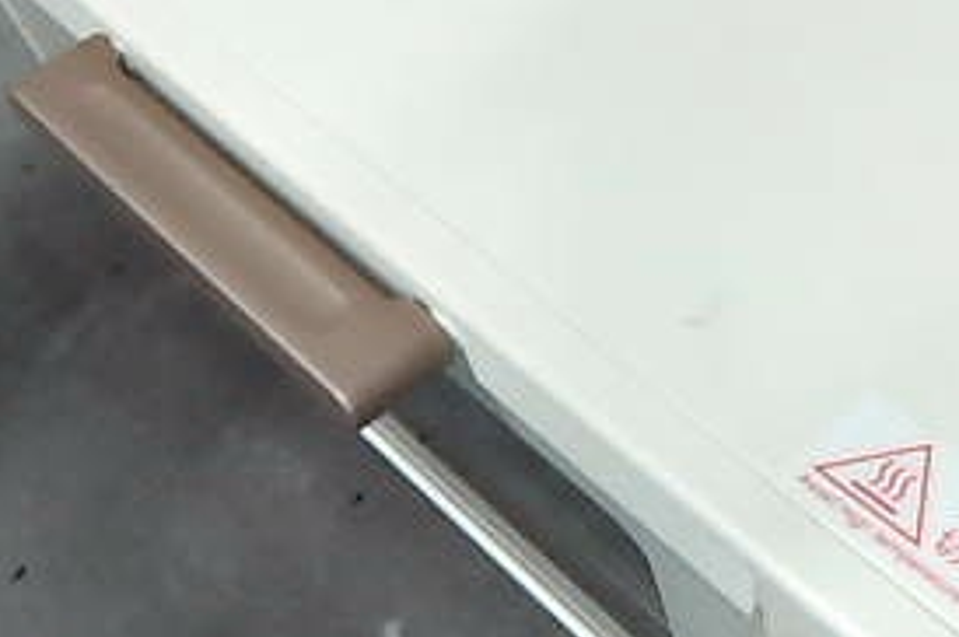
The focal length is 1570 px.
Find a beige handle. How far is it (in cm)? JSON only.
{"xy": [362, 341], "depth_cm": 31.4}
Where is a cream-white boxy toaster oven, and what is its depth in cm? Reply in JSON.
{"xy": [834, 85], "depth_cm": 29.8}
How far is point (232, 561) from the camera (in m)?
0.52
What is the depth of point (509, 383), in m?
0.30
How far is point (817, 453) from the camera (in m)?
0.26
